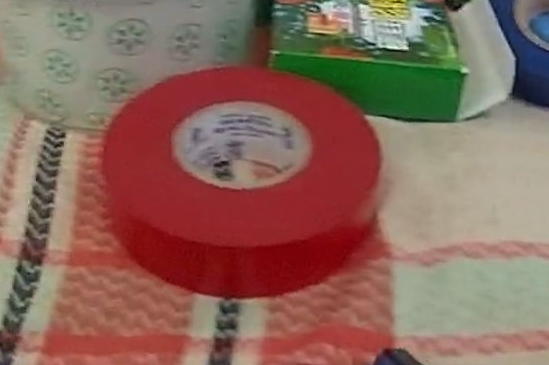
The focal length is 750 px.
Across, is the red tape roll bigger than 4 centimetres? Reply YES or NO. YES.
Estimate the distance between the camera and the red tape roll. The camera is 18.2 centimetres from the red tape roll.
